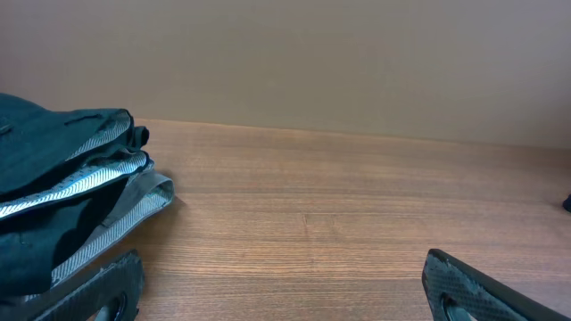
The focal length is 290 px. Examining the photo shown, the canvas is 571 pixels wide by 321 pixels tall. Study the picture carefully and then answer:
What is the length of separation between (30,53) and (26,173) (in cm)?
44.5

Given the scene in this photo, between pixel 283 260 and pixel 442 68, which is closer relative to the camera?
pixel 283 260

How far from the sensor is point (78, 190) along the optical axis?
223mm

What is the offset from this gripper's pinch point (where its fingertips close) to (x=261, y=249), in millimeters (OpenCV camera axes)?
(-26, 65, 231)

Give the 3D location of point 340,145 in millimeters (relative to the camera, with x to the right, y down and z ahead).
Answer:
(109, -31, 584)

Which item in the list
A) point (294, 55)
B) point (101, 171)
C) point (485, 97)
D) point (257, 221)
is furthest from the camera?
point (485, 97)

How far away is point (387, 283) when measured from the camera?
0.305 metres

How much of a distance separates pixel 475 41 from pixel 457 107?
0.451 ft

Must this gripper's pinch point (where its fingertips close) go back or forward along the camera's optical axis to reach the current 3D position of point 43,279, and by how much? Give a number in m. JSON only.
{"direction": "forward", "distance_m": 0.060}

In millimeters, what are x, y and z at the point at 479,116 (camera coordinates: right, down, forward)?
(439, -102, 651)

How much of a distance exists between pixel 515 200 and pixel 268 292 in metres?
0.456

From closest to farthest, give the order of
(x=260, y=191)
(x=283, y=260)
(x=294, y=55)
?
(x=283, y=260) → (x=260, y=191) → (x=294, y=55)

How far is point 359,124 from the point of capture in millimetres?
638

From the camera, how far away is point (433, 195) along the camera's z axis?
0.466 m

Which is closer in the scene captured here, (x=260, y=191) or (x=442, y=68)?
(x=260, y=191)

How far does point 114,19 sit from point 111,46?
49 mm

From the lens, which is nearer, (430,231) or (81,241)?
(81,241)

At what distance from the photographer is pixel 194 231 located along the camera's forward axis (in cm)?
33.7

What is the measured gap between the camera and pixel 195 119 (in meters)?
0.602

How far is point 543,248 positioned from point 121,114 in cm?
55.6

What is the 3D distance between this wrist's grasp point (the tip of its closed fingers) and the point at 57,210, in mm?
186

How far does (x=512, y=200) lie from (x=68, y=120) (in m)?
0.639

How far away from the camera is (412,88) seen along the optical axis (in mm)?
603

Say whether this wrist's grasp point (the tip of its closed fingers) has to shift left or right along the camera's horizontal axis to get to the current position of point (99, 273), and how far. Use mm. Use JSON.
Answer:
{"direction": "left", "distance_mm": 47}

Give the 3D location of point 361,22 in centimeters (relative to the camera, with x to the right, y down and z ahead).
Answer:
(13.9, -25.4, 52.8)

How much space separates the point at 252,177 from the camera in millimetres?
447

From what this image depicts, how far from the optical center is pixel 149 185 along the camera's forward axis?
0.329m
